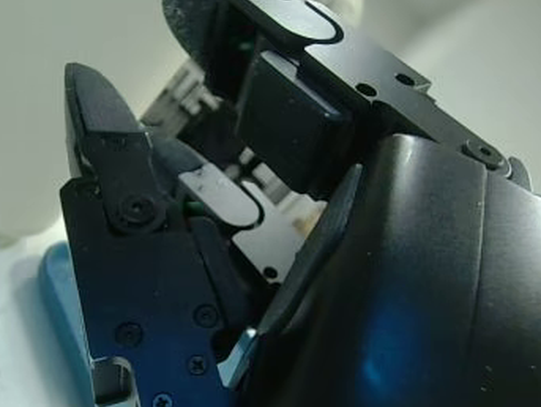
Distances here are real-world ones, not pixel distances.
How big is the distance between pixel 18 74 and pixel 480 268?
0.189 metres

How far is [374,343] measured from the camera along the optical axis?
0.055m

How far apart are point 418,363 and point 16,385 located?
0.172 metres

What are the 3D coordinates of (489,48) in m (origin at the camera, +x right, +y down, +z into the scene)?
(1.602, -1.130, 3.706)

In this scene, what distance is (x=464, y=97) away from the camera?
3729 millimetres

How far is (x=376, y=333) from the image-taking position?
0.055 meters

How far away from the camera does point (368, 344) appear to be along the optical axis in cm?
5.5

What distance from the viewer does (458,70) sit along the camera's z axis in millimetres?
3759

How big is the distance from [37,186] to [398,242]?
195 mm

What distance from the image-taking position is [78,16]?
0.188m

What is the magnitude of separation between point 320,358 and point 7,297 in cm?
19.3

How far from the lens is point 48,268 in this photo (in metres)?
0.226

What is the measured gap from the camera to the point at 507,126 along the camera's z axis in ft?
11.877

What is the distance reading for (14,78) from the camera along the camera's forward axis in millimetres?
188

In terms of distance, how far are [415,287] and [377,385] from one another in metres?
0.013

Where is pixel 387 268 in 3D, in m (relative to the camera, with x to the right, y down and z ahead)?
(0.015, 0.008, 0.060)

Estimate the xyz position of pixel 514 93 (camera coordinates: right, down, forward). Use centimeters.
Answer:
(175.1, -77.8, 361.5)
